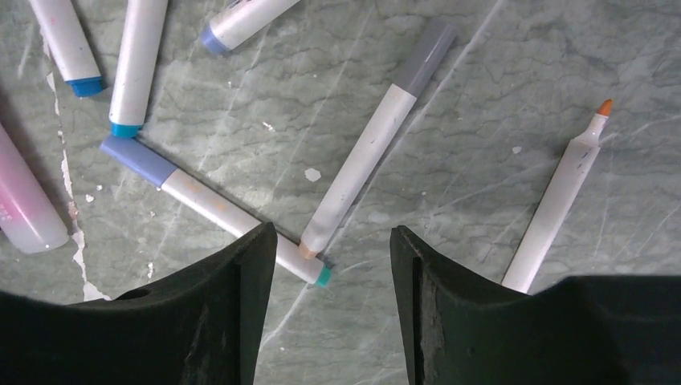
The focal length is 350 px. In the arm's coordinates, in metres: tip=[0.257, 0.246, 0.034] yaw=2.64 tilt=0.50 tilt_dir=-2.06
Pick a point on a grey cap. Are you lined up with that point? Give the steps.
Grey cap: at (438, 36)
Spot straight below the gripper: (335, 213)
Error right in the picture ≈ 0.042 m
Error up in the picture ≈ 0.079 m
Picture right, in the arm's axes = (cos(yaw), sin(yaw)) = (cos(2.64), sin(2.64)) = (-0.877, 0.481)
Picture up, in the arm's axes = (-sin(yaw), cos(yaw)) = (-0.481, -0.877)
Move = error right × picture right + error up × picture up = 0.042 × (-0.877, 0.481) + 0.079 × (-0.481, -0.877) = (-0.075, -0.049) m
Target = tip + move = (0.257, 0.246) + (-0.075, -0.049) = (0.182, 0.197) m
Distance to move = √((-0.075)² + (-0.049)²) = 0.090 m
Lined up (within 0.02 m)? 0.090 ≥ 0.02, so no
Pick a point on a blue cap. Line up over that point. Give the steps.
Blue cap: at (86, 86)
Spot straight below the gripper: (335, 213)
Error right in the picture ≈ -0.103 m
Error up in the picture ≈ 0.060 m
Picture right, in the arm's axes = (cos(yaw), sin(yaw)) = (cos(2.64), sin(2.64)) = (-0.877, 0.481)
Picture up, in the arm's axes = (-sin(yaw), cos(yaw)) = (-0.481, -0.877)
Move = error right × picture right + error up × picture up = -0.103 × (-0.877, 0.481) + 0.060 × (-0.481, -0.877) = (0.061, -0.102) m
Target = tip + move = (0.257, 0.246) + (0.061, -0.102) = (0.318, 0.144) m
Distance to move = √(0.061² + (-0.102)²) = 0.119 m
Lined up to begin with (within 0.02 m)? 0.119 ≥ 0.02, so no
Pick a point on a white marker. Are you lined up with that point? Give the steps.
White marker: at (128, 103)
Spot straight below the gripper: (335, 213)
Error right in the picture ≈ -0.085 m
Error up in the picture ≈ 0.053 m
Picture right, in the arm's axes = (cos(yaw), sin(yaw)) = (cos(2.64), sin(2.64)) = (-0.877, 0.481)
Picture up, in the arm's axes = (-sin(yaw), cos(yaw)) = (-0.481, -0.877)
Move = error right × picture right + error up × picture up = -0.085 × (-0.877, 0.481) + 0.053 × (-0.481, -0.877) = (0.049, -0.087) m
Target = tip + move = (0.257, 0.246) + (0.049, -0.087) = (0.306, 0.159) m
Distance to move = √(0.049² + (-0.087)²) = 0.100 m
Lined up (within 0.02 m)? 0.100 ≥ 0.02, so no
